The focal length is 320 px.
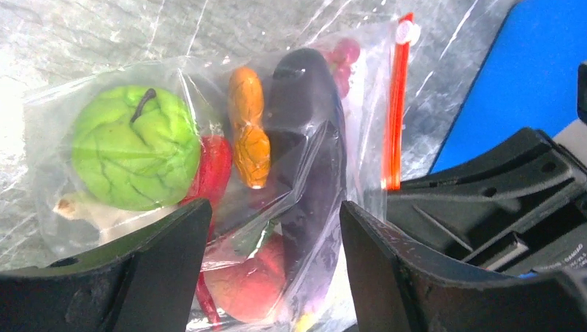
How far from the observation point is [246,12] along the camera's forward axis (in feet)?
0.69

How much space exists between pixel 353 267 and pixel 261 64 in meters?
0.16

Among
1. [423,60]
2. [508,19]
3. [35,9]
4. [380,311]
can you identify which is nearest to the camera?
[380,311]

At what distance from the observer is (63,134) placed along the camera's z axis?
18.5 centimetres

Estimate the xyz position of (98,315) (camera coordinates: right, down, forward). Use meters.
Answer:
(-0.039, 0.030, 0.062)

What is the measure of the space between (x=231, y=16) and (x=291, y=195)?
0.13m

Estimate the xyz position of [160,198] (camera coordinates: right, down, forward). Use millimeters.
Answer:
(-70, 17, 163)

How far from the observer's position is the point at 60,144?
7.29 inches

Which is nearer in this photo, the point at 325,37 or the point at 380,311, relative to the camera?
the point at 380,311

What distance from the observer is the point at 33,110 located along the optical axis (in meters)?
0.17

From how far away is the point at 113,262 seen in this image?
72mm

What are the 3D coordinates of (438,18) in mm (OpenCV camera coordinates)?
(138, -140, 299)

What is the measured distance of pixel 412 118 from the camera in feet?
1.11

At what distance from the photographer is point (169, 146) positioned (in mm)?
157

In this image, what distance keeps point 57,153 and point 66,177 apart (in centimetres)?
1.5

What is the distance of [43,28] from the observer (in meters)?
0.16

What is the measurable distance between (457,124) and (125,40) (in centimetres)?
34.4

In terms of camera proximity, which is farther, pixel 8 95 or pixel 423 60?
pixel 423 60

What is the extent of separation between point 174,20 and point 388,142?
0.515 feet

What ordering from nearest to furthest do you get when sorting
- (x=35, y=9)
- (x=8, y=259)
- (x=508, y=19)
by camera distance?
(x=35, y=9) → (x=8, y=259) → (x=508, y=19)

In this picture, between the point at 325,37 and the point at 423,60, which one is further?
the point at 423,60

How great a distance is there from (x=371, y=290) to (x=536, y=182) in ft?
0.48

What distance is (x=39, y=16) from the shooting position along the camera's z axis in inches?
6.25
